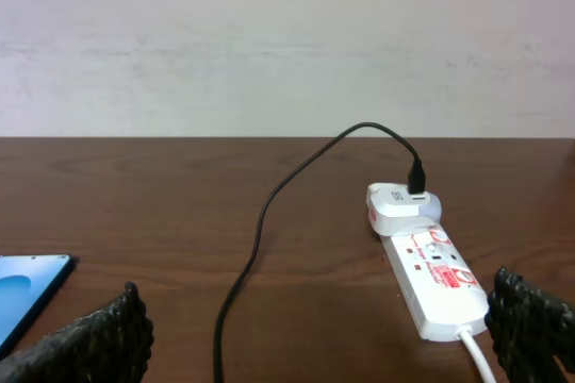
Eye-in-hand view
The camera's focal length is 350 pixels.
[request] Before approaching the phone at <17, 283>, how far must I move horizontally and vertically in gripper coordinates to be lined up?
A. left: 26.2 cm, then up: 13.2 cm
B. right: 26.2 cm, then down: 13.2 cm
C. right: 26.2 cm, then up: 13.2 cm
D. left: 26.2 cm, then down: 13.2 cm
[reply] D
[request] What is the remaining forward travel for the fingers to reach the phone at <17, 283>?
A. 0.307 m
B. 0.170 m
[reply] B
